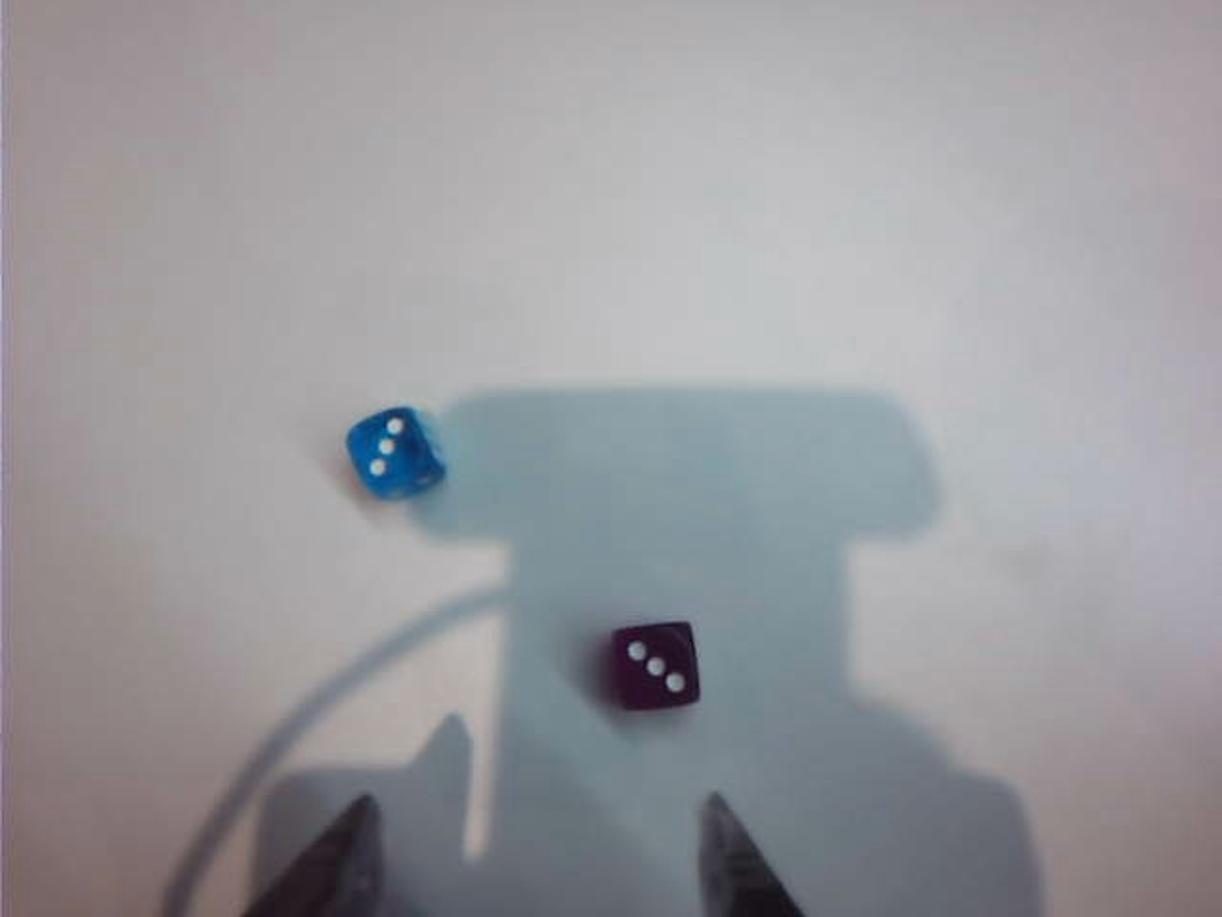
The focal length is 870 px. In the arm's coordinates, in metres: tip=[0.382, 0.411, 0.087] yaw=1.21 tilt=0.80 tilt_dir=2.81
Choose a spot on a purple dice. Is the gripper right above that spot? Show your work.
Purple dice: pixel (655, 673)
Where the gripper would land: (574, 761)
Error right in the image: about 0.012 m
Error up in the image: about 0.014 m
Image right, in the arm's axes = (cos(yaw), sin(yaw)) = (cos(1.21), sin(1.21)) = (0.353, 0.936)
Image up, in the arm's axes = (-sin(yaw), cos(yaw)) = (-0.936, 0.353)
Move = error right * image right + error up * image up = 0.012 * (0.353, 0.936) + 0.014 * (-0.936, 0.353) = (-0.009, 0.016) m
Goal = tip + move = (0.382, 0.411) + (-0.009, 0.016) = (0.373, 0.427) m
Length of the move = sqrt((-0.009)^2 + 0.016^2) = 0.018 m
Lined up (within 0.02 m)? 0.018 < 0.02, so yes
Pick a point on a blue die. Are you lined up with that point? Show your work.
Blue die: pixel (396, 457)
Where the gripper would land: (574, 761)
Error right in the image: about -0.029 m
Error up in the image: about 0.045 m
Image right, in the arm's axes = (cos(yaw), sin(yaw)) = (cos(1.21), sin(1.21)) = (0.353, 0.936)
Image up, in the arm's axes = (-sin(yaw), cos(yaw)) = (-0.936, 0.353)
Move = error right * image right + error up * image up = -0.029 * (0.353, 0.936) + 0.045 * (-0.936, 0.353) = (-0.052, -0.011) m
Goal = tip + move = (0.382, 0.411) + (-0.052, -0.011) = (0.330, 0.400) m
Length of the move = sqrt((-0.052)^2 + (-0.011)^2) = 0.053 m
Lined up (within 0.02 m)? 0.053 >= 0.02, so no
